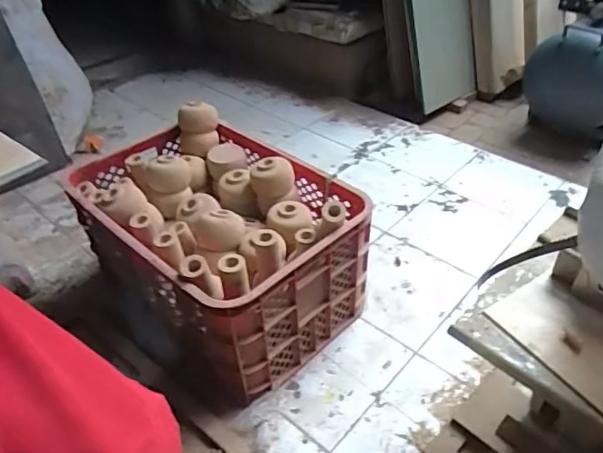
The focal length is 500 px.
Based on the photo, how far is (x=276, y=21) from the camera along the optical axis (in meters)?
2.40

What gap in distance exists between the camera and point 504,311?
2.384ft

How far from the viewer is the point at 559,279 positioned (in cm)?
75.1

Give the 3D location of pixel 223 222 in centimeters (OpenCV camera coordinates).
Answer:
(-16.2, -0.8, 106.2)

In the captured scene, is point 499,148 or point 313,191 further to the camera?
point 499,148

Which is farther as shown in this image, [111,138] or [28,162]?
[111,138]

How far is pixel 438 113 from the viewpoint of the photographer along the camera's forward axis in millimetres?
2044

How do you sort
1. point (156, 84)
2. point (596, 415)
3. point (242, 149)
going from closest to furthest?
point (596, 415) → point (242, 149) → point (156, 84)

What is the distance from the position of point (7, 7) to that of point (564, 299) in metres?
1.88

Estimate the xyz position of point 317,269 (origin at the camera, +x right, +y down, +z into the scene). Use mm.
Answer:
(33, 85, 989)

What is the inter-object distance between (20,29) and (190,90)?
0.73 m

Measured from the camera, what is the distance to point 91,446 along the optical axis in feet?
0.87

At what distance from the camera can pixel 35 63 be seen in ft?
5.89

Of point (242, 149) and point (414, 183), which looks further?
point (414, 183)

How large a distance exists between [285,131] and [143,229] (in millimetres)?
1083

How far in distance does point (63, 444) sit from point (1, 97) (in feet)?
5.50

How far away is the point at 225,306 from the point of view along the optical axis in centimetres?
85.8

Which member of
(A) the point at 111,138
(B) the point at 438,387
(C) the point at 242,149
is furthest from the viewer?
(A) the point at 111,138

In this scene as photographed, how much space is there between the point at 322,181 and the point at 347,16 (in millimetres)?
1132

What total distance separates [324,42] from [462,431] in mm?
1753

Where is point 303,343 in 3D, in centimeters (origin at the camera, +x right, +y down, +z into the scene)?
(0.6, 25.2, 109.0)

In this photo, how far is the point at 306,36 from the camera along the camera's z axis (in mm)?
2308

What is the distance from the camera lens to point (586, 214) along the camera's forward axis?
53.0 centimetres
